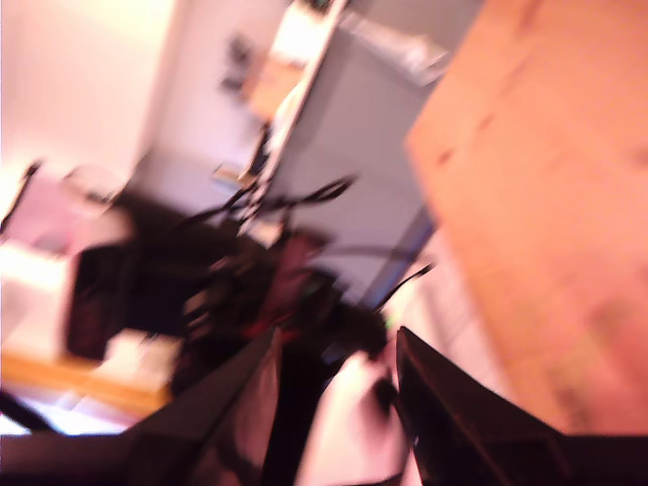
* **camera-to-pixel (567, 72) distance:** 0.4 m
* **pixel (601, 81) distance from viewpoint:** 0.4 m
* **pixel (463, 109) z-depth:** 0.6 m
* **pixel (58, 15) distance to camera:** 2.0 m
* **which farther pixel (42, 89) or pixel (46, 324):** Pixel (46, 324)
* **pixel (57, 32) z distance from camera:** 2.1 m
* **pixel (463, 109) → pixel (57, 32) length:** 2.2 m
